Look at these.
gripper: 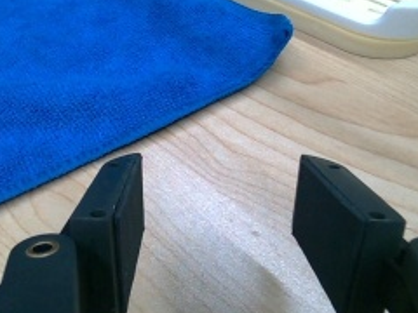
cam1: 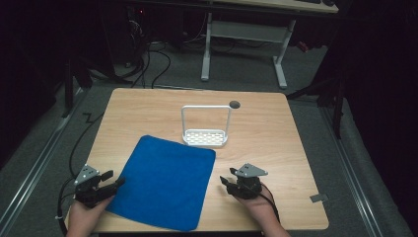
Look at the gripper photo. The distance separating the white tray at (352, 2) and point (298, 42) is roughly 3 cm.
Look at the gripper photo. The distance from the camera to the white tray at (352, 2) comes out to 19 cm.
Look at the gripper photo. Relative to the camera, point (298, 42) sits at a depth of 20 cm.
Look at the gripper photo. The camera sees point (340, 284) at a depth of 8 cm.
